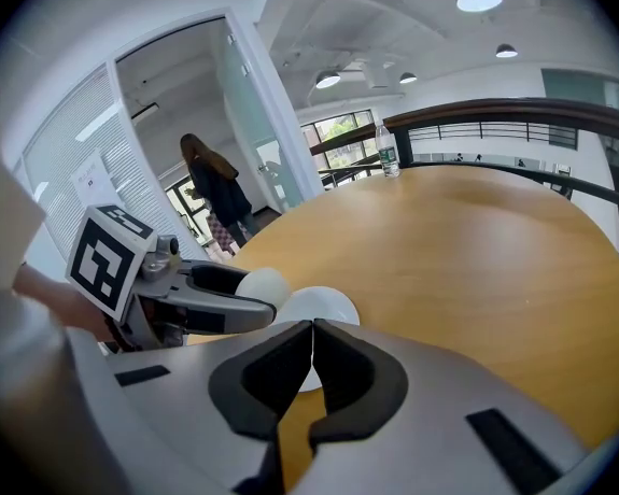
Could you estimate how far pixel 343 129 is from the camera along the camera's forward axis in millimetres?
4549

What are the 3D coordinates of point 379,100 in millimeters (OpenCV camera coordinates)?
(2486, -5264, 4244)

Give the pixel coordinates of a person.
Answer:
[214, 187]

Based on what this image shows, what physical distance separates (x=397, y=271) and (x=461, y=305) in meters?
0.102

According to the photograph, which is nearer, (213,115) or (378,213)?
(378,213)

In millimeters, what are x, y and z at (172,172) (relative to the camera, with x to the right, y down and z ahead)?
(-3079, -1619, 2815)

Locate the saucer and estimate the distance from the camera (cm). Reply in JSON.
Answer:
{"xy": [325, 306], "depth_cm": 23.4}

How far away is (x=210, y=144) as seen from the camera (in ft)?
9.736

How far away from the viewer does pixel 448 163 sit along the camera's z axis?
0.473m

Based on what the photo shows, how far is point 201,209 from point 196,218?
27.4 cm

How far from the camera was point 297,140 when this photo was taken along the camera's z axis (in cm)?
107.7

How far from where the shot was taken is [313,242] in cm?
40.9

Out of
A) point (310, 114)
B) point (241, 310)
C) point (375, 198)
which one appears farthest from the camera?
point (310, 114)

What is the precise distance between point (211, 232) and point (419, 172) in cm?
273.9

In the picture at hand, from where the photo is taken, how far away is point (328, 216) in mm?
500

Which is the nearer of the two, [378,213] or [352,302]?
[352,302]

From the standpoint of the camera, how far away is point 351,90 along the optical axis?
3.504 m

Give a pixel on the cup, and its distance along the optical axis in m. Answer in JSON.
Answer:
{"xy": [263, 287], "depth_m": 0.162}

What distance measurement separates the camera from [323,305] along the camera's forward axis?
0.237 m

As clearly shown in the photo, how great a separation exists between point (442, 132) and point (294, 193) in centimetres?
588.7
